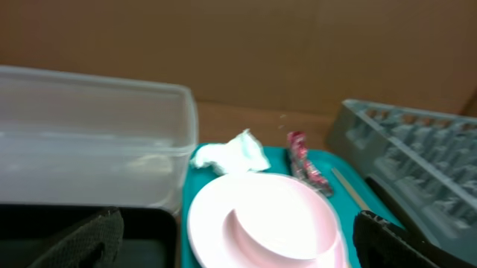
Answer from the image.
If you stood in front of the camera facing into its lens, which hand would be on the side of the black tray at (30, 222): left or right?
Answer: right
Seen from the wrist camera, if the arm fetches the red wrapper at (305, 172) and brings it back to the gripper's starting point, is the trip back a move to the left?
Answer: yes
